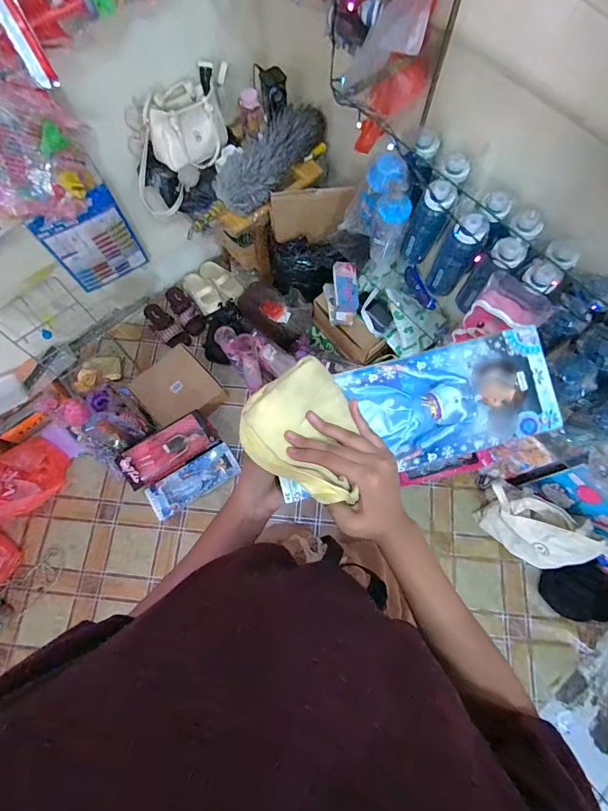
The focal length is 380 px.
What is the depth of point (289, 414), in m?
0.345
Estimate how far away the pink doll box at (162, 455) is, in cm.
135.8
